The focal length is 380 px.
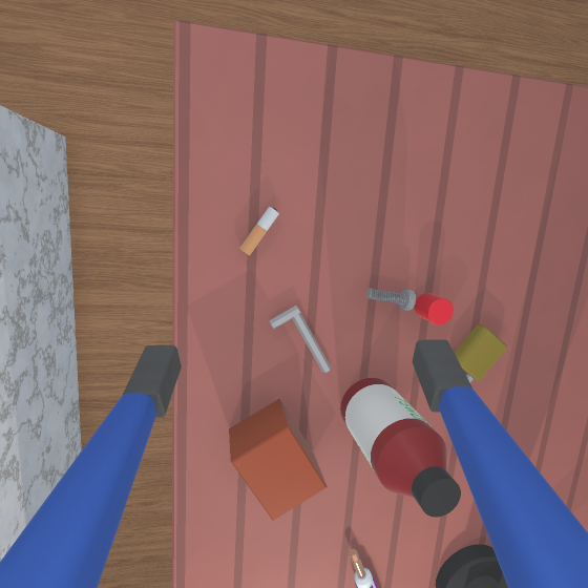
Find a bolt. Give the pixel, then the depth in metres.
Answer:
(394,297), 0.351 metres

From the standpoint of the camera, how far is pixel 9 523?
27.37 inches

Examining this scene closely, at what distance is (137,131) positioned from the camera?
931mm

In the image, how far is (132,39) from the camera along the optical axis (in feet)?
2.918

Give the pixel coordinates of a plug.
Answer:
(479, 352)

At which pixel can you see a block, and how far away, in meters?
[275,460], 0.319 meters

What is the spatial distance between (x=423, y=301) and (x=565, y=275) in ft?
0.555

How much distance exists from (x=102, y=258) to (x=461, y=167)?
0.897m

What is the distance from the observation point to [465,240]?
36.8 cm

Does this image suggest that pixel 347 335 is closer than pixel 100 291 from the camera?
Yes

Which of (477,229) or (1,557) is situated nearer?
(477,229)

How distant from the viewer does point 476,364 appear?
1.248 feet

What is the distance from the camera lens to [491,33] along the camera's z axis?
104.8cm

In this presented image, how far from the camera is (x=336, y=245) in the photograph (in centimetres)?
34.4

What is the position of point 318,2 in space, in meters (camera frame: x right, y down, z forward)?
(0.061, -0.724, 0.949)

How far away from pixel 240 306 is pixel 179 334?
0.059 metres

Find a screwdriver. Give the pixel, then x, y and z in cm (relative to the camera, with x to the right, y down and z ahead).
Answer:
(361, 572), at (7.3, 30.0, 41.0)

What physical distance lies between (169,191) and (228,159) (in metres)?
0.728

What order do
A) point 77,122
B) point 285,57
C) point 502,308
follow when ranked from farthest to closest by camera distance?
point 77,122 → point 502,308 → point 285,57

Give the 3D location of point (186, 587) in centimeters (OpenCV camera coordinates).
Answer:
(-11.0, 29.9, 38.9)

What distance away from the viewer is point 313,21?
3.134 ft

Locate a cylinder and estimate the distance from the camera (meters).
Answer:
(434, 309), 0.346 meters

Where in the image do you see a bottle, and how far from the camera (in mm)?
[400,445], 285 mm
